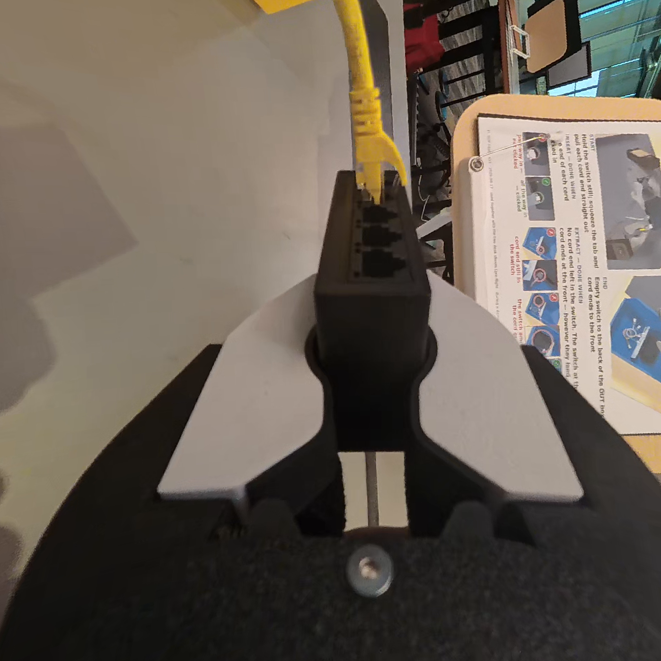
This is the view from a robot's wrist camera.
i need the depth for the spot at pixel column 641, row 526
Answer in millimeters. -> Roughly 55 mm.
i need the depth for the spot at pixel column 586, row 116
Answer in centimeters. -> Around 31.1 cm.
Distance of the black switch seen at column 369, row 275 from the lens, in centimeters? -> About 8.1 cm from the camera.
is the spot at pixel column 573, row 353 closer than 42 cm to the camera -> Yep
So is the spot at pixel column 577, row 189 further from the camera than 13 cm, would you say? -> Yep
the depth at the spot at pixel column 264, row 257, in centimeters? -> 28.2 cm, roughly.
